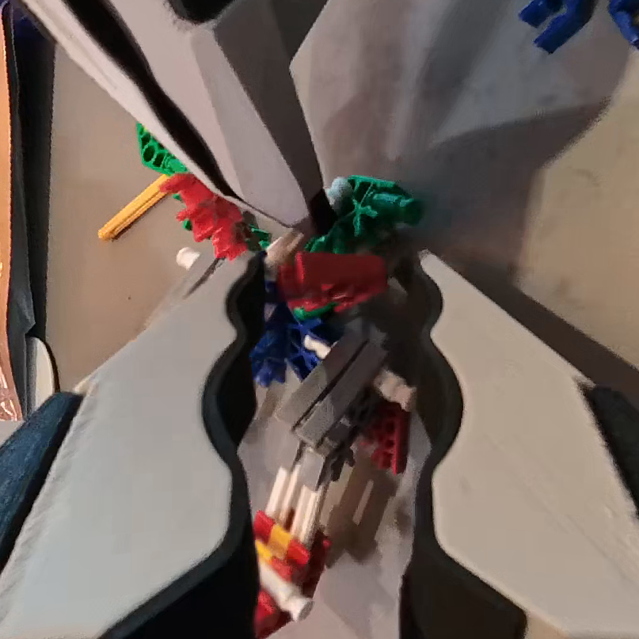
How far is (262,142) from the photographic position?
0.12 m

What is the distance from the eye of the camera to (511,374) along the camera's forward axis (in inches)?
3.76

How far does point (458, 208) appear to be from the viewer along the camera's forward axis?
6.00 inches

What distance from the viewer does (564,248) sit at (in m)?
0.13

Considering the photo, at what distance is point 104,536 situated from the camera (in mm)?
73

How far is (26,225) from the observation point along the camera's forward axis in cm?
34.7

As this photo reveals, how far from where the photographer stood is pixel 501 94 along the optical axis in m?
0.14
